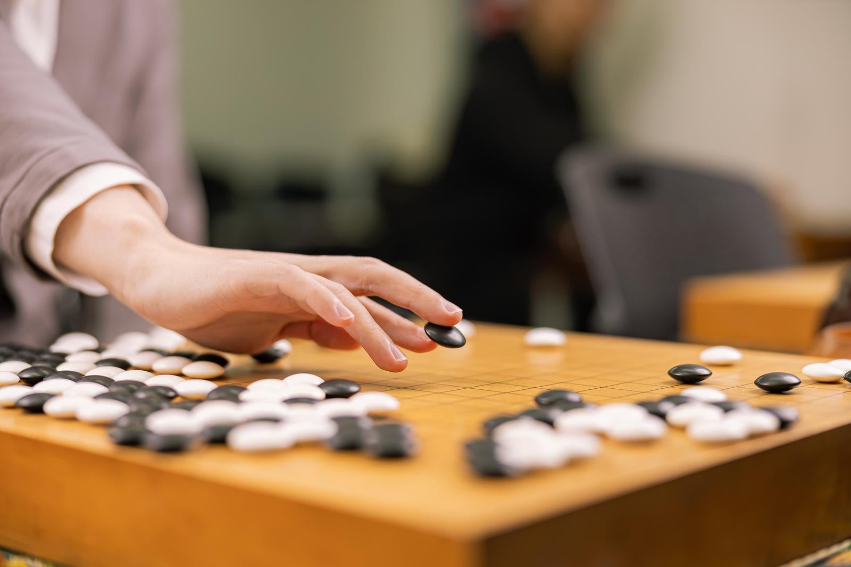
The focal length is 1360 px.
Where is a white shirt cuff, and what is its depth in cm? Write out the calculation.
Location: (70, 202)
Edge pixels: (34, 262), (130, 167)
Apparent span = sqrt((130 - 34)^2 + (262 - 167)^2) = 135 px
True span ≈ 6.9 cm
Distance from the camera = focal length * true span / apparent span = 1360 * 6.9 / 135 = 69.5 cm
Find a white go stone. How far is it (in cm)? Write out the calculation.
Location: (259, 436)
Edge pixels: (227, 438), (293, 436)
Apparent span = sqrt((293 - 227)^2 + (438 - 436)^2) = 66 px
True span ≈ 2.4 cm
Distance from the camera = focal length * true span / apparent span = 1360 * 2.4 / 66 = 49.5 cm
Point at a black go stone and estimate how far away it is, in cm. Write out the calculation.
Location: (391, 441)
Edge pixels: (364, 440), (416, 441)
Apparent span = sqrt((416 - 364)^2 + (441 - 440)^2) = 52 px
True span ≈ 1.9 cm
Distance from the camera = focal length * true span / apparent span = 1360 * 1.9 / 52 = 49.7 cm
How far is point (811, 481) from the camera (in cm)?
53.1
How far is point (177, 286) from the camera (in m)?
0.64
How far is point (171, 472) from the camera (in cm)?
48.4
